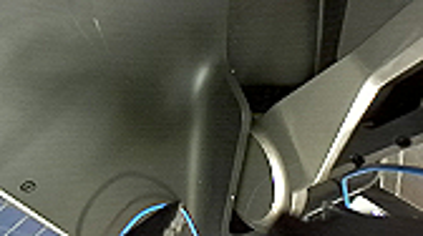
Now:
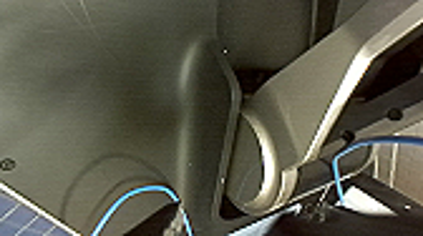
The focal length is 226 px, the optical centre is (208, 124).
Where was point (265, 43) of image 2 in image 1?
[273, 61]
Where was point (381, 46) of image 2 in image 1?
[388, 76]
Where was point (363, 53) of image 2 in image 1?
[371, 82]
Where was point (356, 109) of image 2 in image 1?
[365, 133]
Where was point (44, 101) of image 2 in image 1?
[63, 125]
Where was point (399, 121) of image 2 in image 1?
[408, 146]
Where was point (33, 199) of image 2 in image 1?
[52, 219]
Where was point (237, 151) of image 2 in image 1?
[247, 170]
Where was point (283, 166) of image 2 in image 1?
[293, 187]
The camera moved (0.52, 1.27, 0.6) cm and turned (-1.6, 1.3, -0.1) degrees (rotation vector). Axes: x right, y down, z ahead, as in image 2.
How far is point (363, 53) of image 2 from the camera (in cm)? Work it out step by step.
Same point in image 1: (371, 82)
Lens distortion: small
Without the rotation = (371, 82) rotated by (1.6, -1.3, 0.1) degrees = (364, 76)
Shift in y = 76 - 53 = 23 px
Pixels from centre = 76 - 124 = -48 px
Depth = (focal length * move down - pixels from centre * move ahead) / shift = (226 * 1.27 - (-48) * 0.6) / 23 = (287.02 - (-28.8)) / 23 = 315.82 / 23 = 13.7 cm
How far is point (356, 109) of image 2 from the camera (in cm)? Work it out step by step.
Same point in image 1: (365, 133)
Lens distortion: small
Without the rotation = (365, 133) rotated by (1.6, -1.3, 0.1) degrees = (357, 127)
Shift in y = 127 - 109 = 18 px
Pixels from centre = 127 - 124 = 3 px
Depth = (focal length * move down - pixels from centre * move ahead) / shift = (226 * 1.27 - 3 * 0.6) / 18 = (287.02 - 1.8) / 18 = 285.22 / 18 = 15.8 cm
